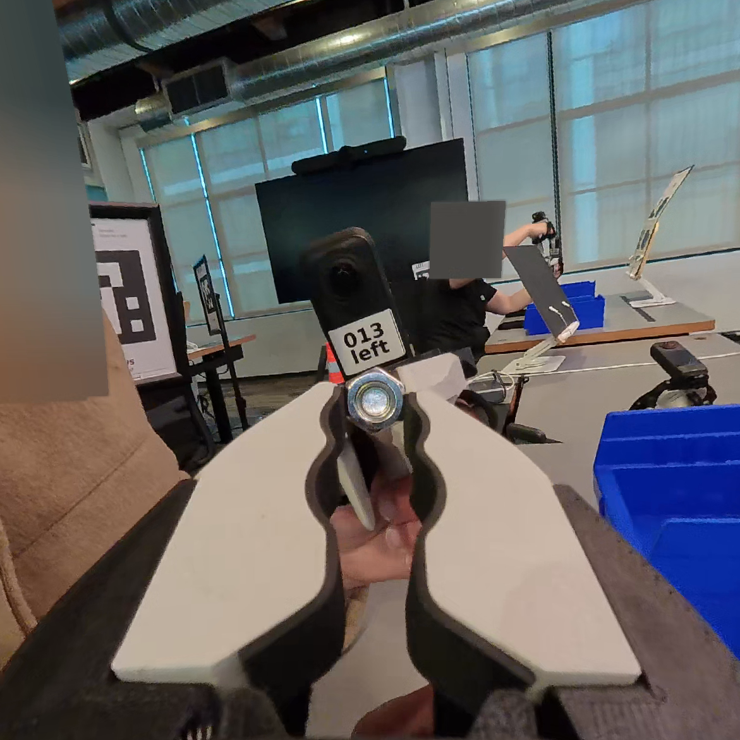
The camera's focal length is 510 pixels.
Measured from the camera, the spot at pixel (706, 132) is 4.45 m away.
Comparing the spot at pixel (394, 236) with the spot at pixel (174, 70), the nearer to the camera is the spot at pixel (394, 236).
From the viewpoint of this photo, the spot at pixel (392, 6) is 4.49 m away.
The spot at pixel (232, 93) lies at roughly 4.72 m from the camera.
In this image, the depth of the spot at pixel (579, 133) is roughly 4.73 m.
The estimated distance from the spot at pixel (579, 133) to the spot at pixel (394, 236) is 2.08 m.
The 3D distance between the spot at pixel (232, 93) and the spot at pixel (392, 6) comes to 1.50 m.
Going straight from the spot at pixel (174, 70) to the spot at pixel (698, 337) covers 4.99 m.
